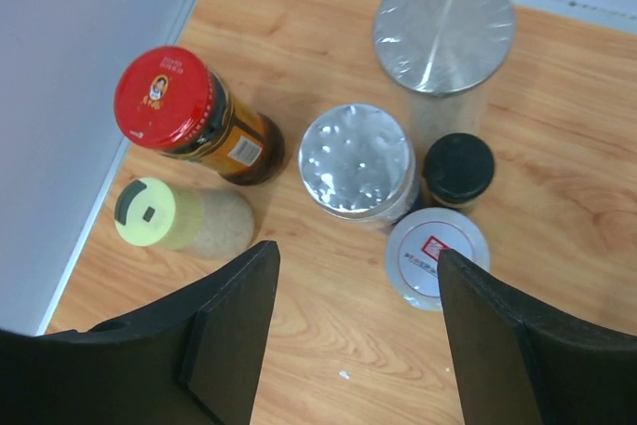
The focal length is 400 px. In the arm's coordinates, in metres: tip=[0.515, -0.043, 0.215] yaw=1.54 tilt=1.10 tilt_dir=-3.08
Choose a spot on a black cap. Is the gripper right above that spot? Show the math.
Black cap: at (459, 158)
Spot straight below the gripper: (385, 271)
Error right in the picture: about 0.044 m
Error up in the picture: about 0.063 m
Picture right, in the arm's axes = (cos(yaw), sin(yaw)) = (cos(1.54), sin(1.54)) = (0.031, 1.000)
Picture up, in the arm's axes = (-sin(yaw), cos(yaw)) = (-1.000, 0.031)
Move = error right * picture right + error up * picture up = 0.044 * (0.031, 1.000) + 0.063 * (-1.000, 0.031) = (-0.062, 0.046) m
Goal = tip + move = (0.515, -0.043) + (-0.062, 0.046) = (0.453, 0.003) m
Length of the move = sqrt((-0.062)^2 + 0.046^2) = 0.077 m
Lined up (within 0.02 m)? 0.077 >= 0.02, so no
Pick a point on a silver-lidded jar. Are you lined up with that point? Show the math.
Silver-lidded jar: at (358, 166)
Spot straight below the gripper: (385, 271)
Error right in the picture: about -0.007 m
Error up in the picture: about 0.047 m
Picture right, in the arm's axes = (cos(yaw), sin(yaw)) = (cos(1.54), sin(1.54)) = (0.031, 1.000)
Picture up, in the arm's axes = (-sin(yaw), cos(yaw)) = (-1.000, 0.031)
Move = error right * picture right + error up * picture up = -0.007 * (0.031, 1.000) + 0.047 * (-1.000, 0.031) = (-0.047, -0.006) m
Goal = tip + move = (0.515, -0.043) + (-0.047, -0.006) = (0.468, -0.049) m
Length of the move = sqrt((-0.047)^2 + (-0.006)^2) = 0.047 m
Lined up (within 0.02 m)? 0.047 >= 0.02, so no
